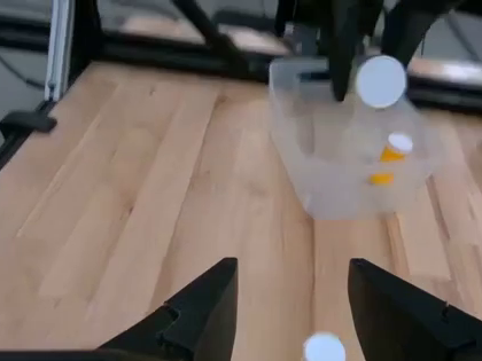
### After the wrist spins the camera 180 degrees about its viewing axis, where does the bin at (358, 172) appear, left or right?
left

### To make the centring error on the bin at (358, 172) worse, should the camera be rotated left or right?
left

